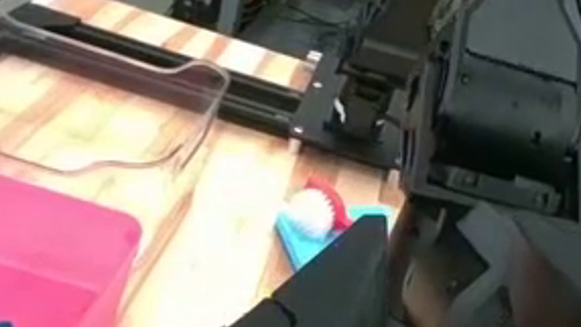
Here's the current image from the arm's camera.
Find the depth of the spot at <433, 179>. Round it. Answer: 24 cm
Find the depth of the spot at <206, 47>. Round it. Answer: 80 cm
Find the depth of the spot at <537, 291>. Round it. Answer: 9 cm
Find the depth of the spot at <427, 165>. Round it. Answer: 25 cm
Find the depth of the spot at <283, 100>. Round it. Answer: 72 cm
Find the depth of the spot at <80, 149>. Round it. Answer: 60 cm
